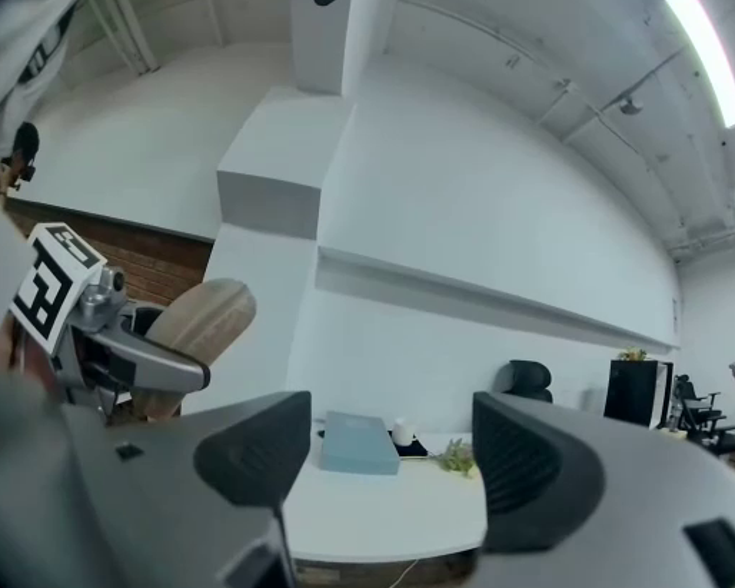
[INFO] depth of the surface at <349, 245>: 84.1 cm
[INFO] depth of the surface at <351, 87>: 80.3 cm
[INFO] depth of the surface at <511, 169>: 106.4 cm
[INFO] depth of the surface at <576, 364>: 114.9 cm
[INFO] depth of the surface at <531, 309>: 112.7 cm
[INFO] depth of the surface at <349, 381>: 92.8 cm
